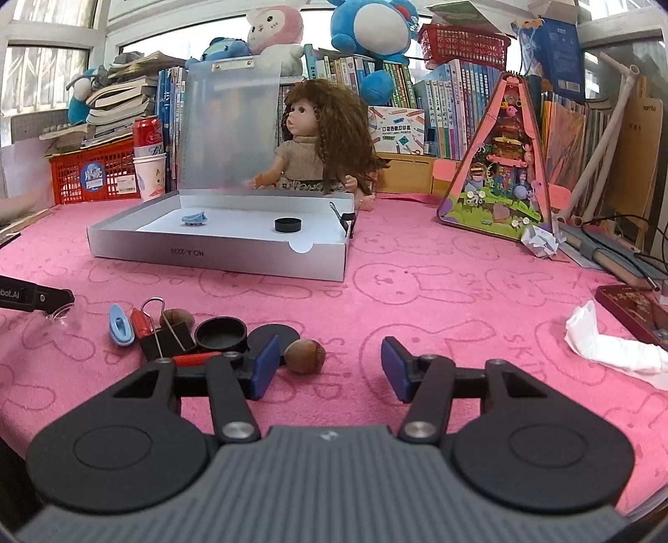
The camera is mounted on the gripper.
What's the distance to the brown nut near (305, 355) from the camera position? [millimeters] about 163 mm
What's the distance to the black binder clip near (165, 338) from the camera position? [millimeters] about 167 mm
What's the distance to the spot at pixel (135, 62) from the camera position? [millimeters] about 492 mm
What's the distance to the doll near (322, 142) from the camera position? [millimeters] about 498 mm
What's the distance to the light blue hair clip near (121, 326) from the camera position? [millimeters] about 177 mm
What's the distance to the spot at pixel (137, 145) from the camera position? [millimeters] about 515 mm
